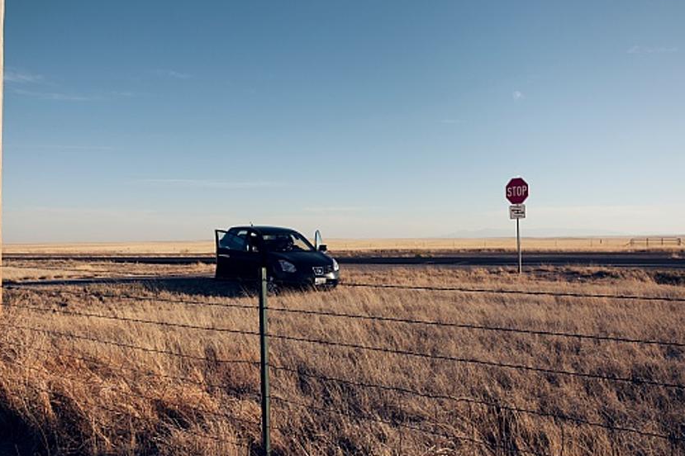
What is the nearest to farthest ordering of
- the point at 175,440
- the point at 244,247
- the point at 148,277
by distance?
1. the point at 175,440
2. the point at 244,247
3. the point at 148,277

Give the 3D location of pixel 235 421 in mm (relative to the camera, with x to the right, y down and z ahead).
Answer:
(-845, 1525, 4110)

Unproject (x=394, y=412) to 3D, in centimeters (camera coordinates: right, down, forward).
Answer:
(46, 163, 463)

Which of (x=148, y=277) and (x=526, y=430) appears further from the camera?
(x=148, y=277)

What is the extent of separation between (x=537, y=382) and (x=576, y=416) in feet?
2.90

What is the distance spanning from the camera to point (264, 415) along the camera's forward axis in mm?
3285

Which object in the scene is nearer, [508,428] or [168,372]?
[508,428]

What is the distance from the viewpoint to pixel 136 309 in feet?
32.2

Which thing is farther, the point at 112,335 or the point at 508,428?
the point at 112,335

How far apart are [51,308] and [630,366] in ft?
29.8

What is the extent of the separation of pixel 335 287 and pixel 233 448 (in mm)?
9412

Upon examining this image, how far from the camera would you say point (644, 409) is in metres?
4.61

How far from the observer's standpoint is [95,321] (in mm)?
8243

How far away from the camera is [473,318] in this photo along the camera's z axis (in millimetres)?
8665

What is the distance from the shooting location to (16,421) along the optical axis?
176 inches

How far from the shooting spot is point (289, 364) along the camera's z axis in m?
6.04

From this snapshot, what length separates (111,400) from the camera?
4.30 meters

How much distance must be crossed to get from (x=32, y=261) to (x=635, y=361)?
1535 inches

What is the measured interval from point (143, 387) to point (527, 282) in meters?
13.0

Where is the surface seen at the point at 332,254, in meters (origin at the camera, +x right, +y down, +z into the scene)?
(-0.86, 2.32, 45.05)

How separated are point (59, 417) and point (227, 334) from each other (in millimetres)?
3092

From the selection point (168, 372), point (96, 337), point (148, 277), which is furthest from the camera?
point (148, 277)

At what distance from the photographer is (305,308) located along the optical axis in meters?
9.72
